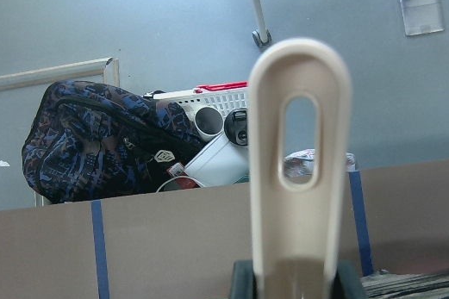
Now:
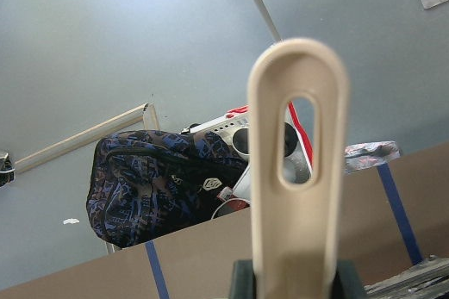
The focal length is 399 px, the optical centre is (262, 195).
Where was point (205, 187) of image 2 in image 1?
[157, 158]
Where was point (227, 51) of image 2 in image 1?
[208, 25]
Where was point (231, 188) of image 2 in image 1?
[183, 165]
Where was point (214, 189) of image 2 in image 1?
[165, 163]
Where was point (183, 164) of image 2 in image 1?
[139, 129]
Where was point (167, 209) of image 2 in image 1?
[112, 173]
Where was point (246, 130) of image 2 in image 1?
[211, 110]
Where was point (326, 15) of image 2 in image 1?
[313, 16]
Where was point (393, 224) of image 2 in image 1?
[352, 232]
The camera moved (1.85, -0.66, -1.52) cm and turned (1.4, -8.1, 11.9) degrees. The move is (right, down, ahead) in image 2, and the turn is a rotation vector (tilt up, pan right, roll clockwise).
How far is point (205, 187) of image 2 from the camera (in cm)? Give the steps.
Same point in image 1: (157, 158)
Lens distortion: small
With the camera's turn undone = (157, 158) rotated by (-1.4, 8.1, -11.9) degrees = (211, 185)
Disparity in x = 211 - 205 = 6 px, too small to triangulate
Estimated depth ≈ 113.3 cm
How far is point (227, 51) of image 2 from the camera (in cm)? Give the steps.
Same point in image 1: (208, 25)
Lens distortion: small
With the camera's turn undone = (208, 25) rotated by (-1.4, 8.1, -11.9) degrees = (233, 47)
Disparity in x = 233 - 227 = 6 px, too small to triangulate
Estimated depth ≈ 139.3 cm
